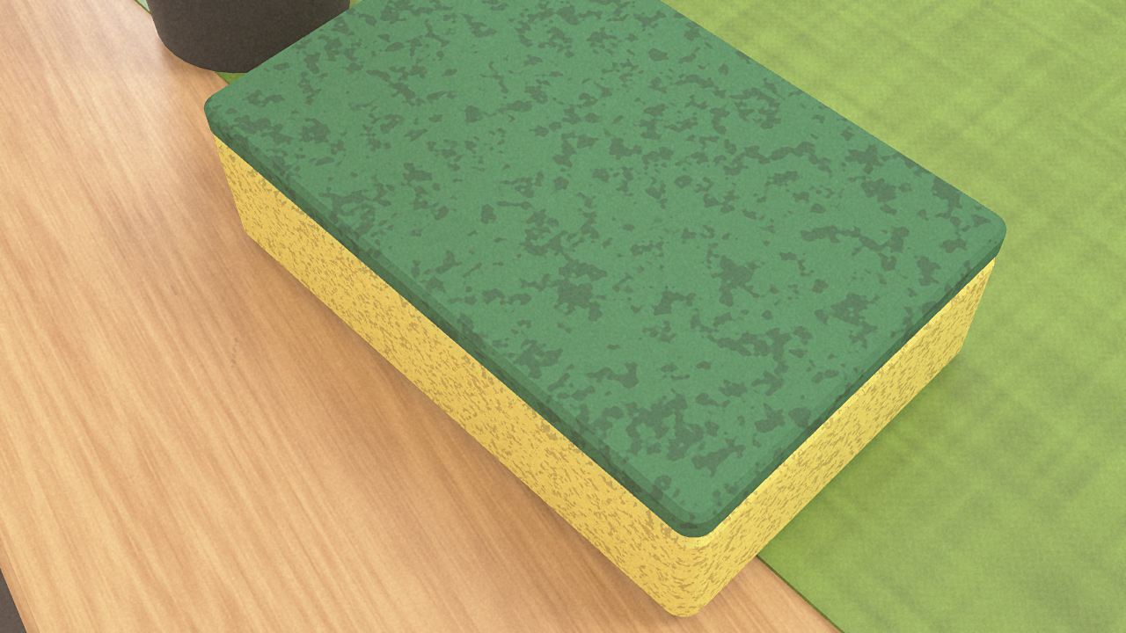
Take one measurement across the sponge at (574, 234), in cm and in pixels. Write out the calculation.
Actual span ≈ 7.5 cm
Opposite edges: (428, 397), (739, 51)
Span in the image = sqrt((739 - 428)^2 + (397 - 51)^2) = 465 px
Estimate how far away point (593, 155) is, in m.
0.203
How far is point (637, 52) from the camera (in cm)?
21.5
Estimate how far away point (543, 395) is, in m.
0.178
